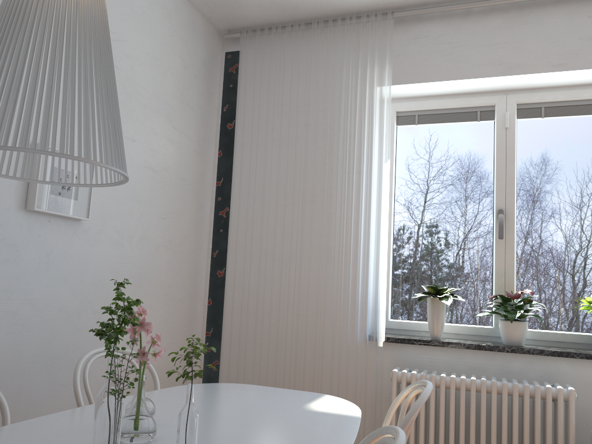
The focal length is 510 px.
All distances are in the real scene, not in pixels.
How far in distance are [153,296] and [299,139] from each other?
129 centimetres

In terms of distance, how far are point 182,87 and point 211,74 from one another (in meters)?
0.39

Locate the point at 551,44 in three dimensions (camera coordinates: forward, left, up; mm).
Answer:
(2857, -1426, 1037)

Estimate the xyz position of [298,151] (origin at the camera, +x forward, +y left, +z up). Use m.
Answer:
(3.19, -0.02, 0.49)

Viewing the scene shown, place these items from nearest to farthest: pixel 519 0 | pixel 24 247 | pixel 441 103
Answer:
pixel 24 247
pixel 519 0
pixel 441 103

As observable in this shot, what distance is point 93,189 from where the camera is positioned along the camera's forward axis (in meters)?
2.41

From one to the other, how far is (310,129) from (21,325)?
1932 millimetres

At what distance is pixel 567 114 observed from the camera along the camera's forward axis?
3013 mm

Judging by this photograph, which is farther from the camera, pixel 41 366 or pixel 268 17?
pixel 268 17

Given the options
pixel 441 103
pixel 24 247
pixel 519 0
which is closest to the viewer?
pixel 24 247

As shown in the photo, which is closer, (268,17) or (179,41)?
(179,41)

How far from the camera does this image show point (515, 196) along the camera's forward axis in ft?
9.95

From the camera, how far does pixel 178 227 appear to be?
10.1 ft

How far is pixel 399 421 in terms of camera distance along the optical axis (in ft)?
5.58

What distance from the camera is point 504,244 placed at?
119 inches

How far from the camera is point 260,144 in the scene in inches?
130

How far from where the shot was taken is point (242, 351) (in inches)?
125

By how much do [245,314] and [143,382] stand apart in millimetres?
1867

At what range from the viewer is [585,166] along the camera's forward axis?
2.96 metres

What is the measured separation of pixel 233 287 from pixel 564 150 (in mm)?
2152

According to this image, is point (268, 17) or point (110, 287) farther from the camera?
point (268, 17)

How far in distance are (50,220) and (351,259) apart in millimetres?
1613

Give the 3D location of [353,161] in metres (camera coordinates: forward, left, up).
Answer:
(3.10, -0.35, 0.42)
